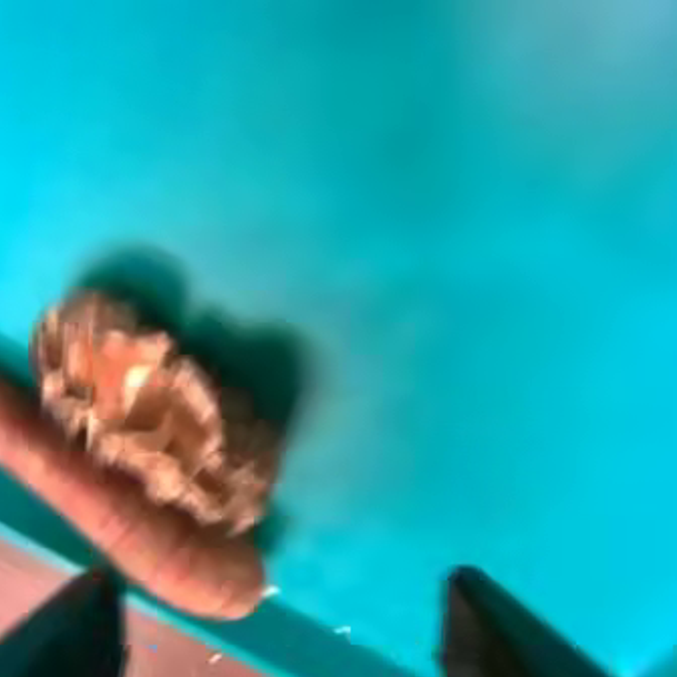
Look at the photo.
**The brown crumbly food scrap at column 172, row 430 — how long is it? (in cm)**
Looks like 6.7 cm.

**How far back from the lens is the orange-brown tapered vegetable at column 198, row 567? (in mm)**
About 164 mm from the camera.

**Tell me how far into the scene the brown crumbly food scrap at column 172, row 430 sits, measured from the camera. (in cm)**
Around 14.7 cm.

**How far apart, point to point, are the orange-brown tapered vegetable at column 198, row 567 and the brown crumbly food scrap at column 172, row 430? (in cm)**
Estimated: 4.0 cm.

